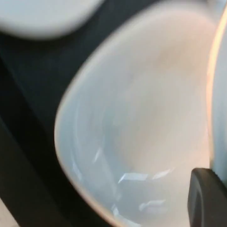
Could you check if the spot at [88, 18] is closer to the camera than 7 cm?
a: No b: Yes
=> a
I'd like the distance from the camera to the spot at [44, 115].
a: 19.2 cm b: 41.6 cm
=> a
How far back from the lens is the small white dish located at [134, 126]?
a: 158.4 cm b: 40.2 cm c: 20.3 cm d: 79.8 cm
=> c
